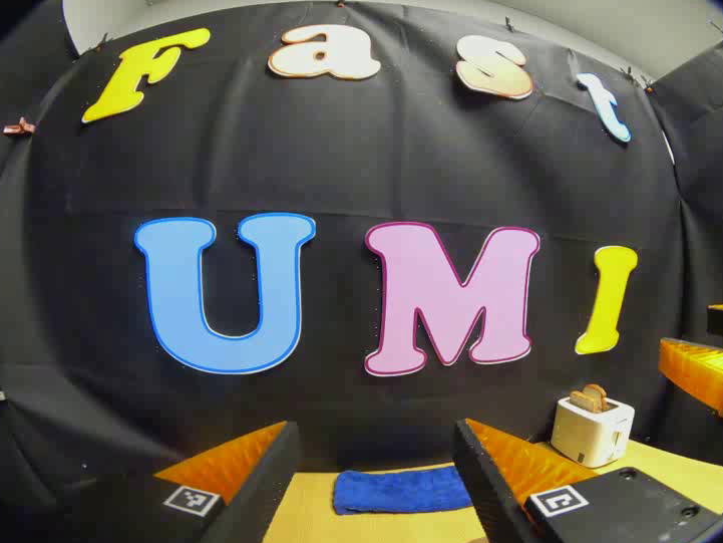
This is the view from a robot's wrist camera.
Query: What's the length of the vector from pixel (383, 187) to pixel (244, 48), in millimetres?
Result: 277 millimetres
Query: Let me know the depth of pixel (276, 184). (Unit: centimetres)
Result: 27.4 centimetres
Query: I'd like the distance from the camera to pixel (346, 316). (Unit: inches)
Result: 11.1 inches
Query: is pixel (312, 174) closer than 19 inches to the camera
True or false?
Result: true
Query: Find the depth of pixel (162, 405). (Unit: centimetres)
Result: 27.3 centimetres
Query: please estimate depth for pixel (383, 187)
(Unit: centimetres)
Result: 28.3 centimetres
